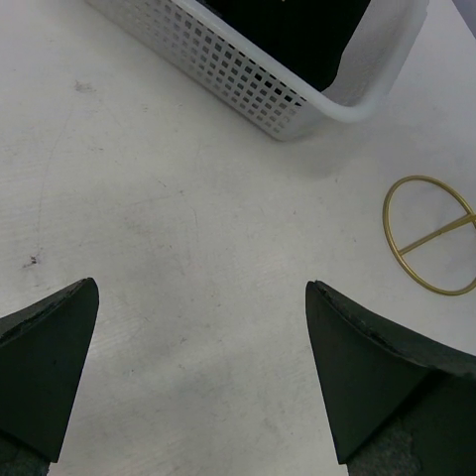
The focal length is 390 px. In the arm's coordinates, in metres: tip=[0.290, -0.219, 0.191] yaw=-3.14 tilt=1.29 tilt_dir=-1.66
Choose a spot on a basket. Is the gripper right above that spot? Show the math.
Basket: at (181, 30)
Where the gripper would land: (139, 345)
Offset right in the picture ≈ 0.004 m
Offset up in the picture ≈ 0.271 m
Picture right, in the arm's axes = (cos(yaw), sin(yaw)) = (cos(-3.14), sin(-3.14)) = (-1.000, -0.002)
Picture up, in the arm's axes = (-sin(yaw), cos(yaw)) = (0.002, -1.000)
Move = offset right × picture right + offset up × picture up = 0.004 × (-1.000, -0.002) + 0.271 × (0.002, -1.000) = (-0.003, -0.271) m
Goal = tip + move = (0.290, -0.219) + (-0.003, -0.271) = (0.287, -0.490) m
Distance to move = √((-0.003)² + (-0.271)²) = 0.271 m
Lined up (within 0.02 m)? 0.271 ≥ 0.02, so no
